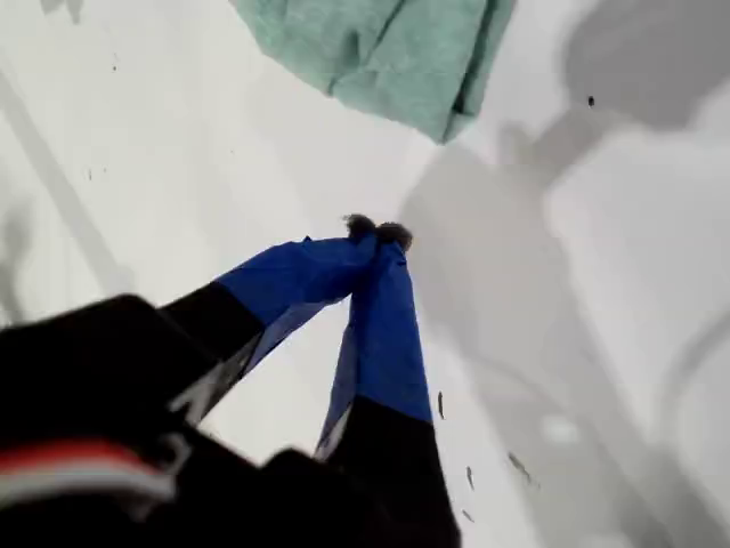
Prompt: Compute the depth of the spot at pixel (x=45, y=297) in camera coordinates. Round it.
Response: Approx. 43 cm.

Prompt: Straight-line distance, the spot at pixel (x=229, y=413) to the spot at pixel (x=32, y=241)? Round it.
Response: Approx. 23 cm.

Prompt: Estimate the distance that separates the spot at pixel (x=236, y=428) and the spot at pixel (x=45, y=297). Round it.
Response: Approx. 21 cm.

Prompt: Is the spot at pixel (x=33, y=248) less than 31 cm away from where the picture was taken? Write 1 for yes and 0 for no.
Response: 0

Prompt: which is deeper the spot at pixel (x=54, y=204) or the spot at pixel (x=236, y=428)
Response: The spot at pixel (x=54, y=204).

